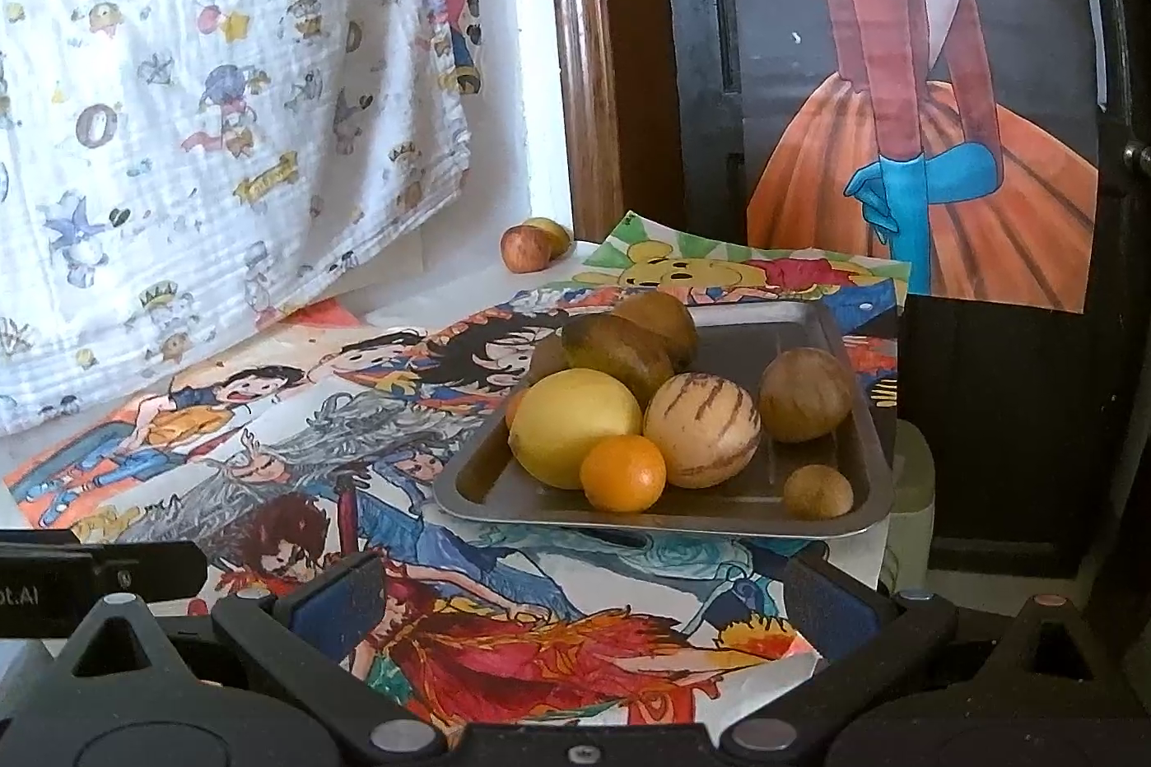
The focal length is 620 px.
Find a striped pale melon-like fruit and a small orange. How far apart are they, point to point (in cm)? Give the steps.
Striped pale melon-like fruit: pixel (703, 420), depth ≈ 25.2 cm
Small orange: pixel (621, 472), depth ≈ 24.0 cm
Offset in the image plane ≈ 4.0 cm
Depth offset = 25.2 − 24.0 = 1.2 cm
Straight-line distance = √(offset in the image plane² + depth offset²) = √(4.0² + 1.2²) = 4.2 cm
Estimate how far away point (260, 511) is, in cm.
26.4
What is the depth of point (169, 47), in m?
0.339
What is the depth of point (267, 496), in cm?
28.5
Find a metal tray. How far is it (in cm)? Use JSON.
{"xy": [484, 487], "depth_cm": 29.0}
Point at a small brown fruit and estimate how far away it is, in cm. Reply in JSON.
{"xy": [817, 495], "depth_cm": 22.6}
